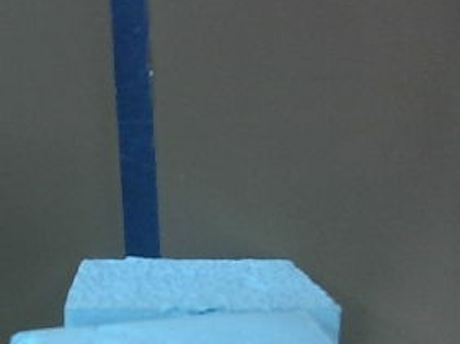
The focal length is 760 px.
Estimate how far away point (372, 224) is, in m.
0.213
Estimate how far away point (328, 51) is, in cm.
20.4
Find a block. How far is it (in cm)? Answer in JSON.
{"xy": [132, 289], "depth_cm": 17.8}
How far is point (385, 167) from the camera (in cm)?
21.0
